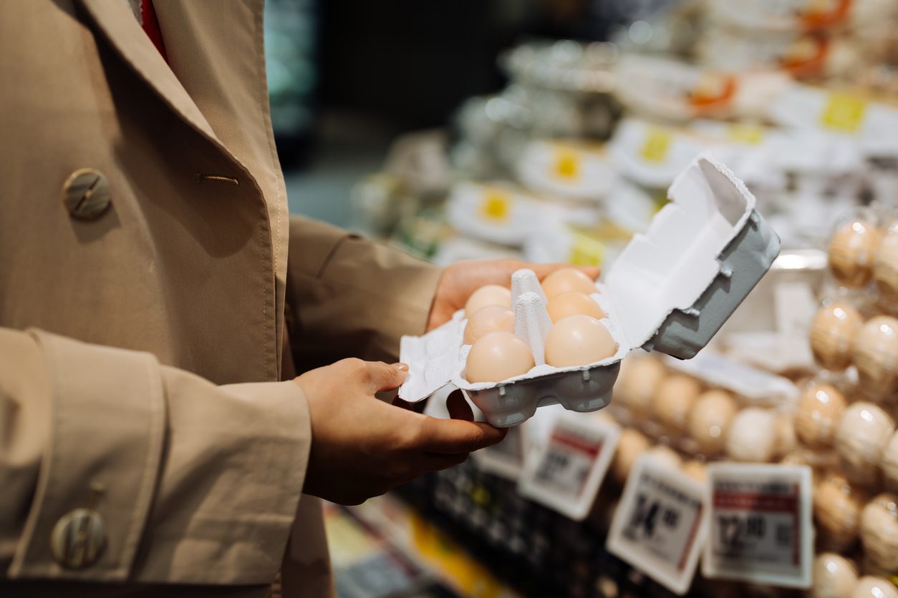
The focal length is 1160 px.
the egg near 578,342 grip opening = 4.0 cm
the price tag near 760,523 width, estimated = 7.7 cm
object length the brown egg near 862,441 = 5.6 cm
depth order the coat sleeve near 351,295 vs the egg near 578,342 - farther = the coat sleeve
